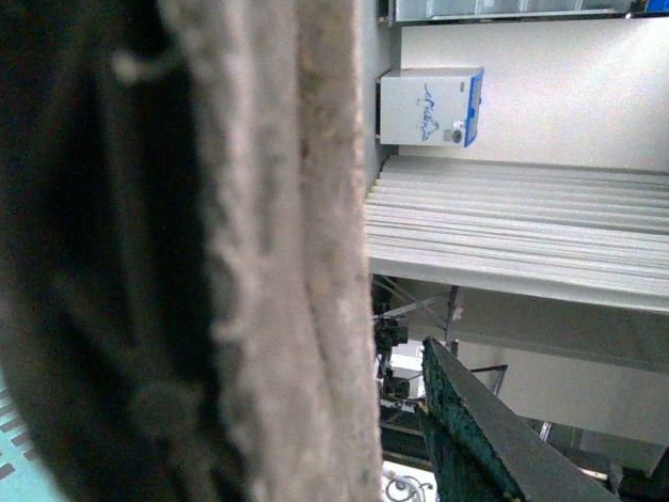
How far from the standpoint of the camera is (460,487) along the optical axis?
0.077 metres

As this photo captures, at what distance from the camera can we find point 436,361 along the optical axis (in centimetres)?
8.9

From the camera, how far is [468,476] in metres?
0.074

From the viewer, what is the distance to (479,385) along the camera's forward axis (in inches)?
3.20

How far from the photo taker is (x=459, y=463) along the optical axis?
77 millimetres

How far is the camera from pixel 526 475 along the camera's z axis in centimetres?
6.2

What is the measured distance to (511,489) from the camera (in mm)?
62
